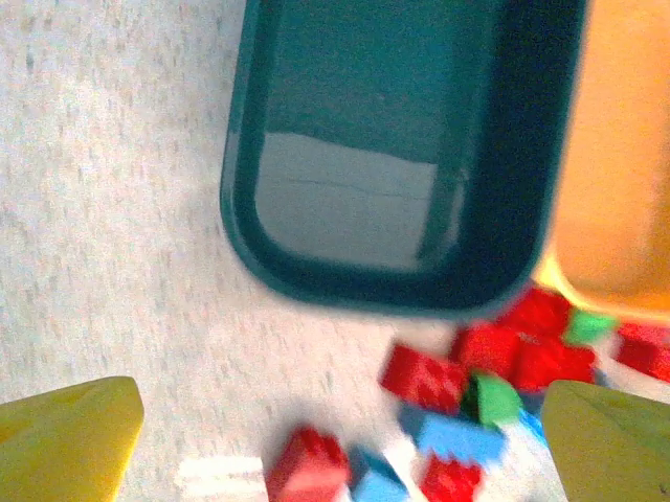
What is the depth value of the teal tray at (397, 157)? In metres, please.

0.252 metres from the camera.

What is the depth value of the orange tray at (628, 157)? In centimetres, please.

The camera is 30.0 centimetres from the orange tray at (628, 157).

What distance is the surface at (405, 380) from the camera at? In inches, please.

It's about 10.0 inches away.

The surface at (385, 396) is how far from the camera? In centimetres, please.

Approximately 26.8 centimetres.

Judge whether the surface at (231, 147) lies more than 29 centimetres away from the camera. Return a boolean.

False

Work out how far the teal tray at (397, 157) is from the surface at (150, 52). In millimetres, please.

Estimated: 149 millimetres.

